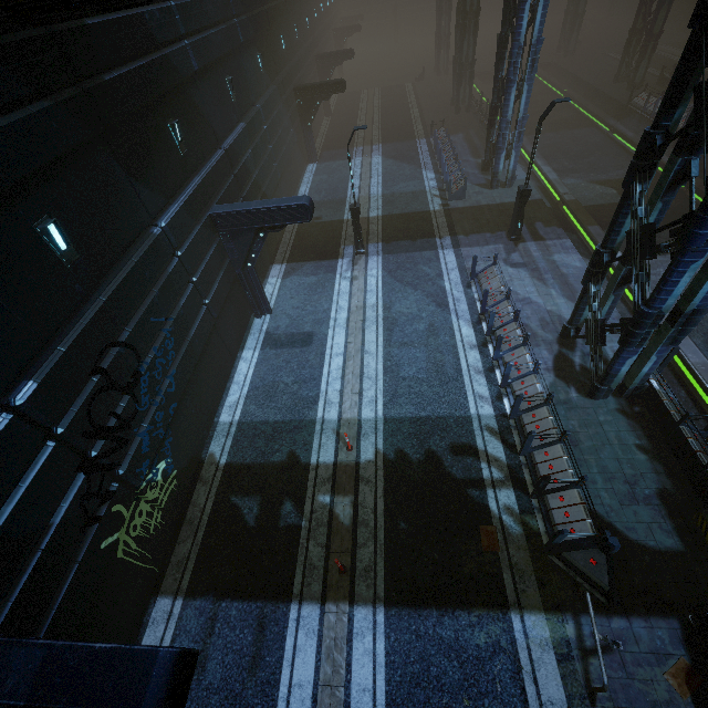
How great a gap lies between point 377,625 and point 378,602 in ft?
1.43

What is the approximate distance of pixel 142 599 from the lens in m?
8.69

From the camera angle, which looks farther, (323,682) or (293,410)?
(293,410)

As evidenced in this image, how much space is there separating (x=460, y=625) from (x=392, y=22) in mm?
79809

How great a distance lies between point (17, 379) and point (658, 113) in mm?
13932

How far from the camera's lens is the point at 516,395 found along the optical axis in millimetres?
10156

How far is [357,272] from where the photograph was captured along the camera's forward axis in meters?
17.2

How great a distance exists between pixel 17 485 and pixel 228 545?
5.25 meters

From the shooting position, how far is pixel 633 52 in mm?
29344

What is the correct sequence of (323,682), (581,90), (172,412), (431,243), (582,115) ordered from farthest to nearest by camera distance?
(581,90) > (582,115) > (431,243) > (172,412) > (323,682)

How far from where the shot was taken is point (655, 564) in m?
8.10

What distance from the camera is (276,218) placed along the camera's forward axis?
40.6 ft

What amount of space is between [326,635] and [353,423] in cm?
549

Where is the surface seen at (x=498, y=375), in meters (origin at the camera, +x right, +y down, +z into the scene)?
(4.94, 0.74, 12.10)

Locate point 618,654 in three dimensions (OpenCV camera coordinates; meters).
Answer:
(5.39, 6.11, 7.20)

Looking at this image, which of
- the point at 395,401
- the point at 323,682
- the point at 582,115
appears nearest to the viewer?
the point at 323,682

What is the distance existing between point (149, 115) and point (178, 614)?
1319 centimetres

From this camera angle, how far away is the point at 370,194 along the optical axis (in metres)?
22.9

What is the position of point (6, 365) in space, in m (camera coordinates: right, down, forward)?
(-5.87, 0.20, 5.97)

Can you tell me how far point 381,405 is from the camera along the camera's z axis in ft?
39.2

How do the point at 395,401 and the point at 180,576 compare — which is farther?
the point at 395,401

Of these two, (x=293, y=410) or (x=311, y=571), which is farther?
(x=293, y=410)

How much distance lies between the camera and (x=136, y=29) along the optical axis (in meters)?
9.23
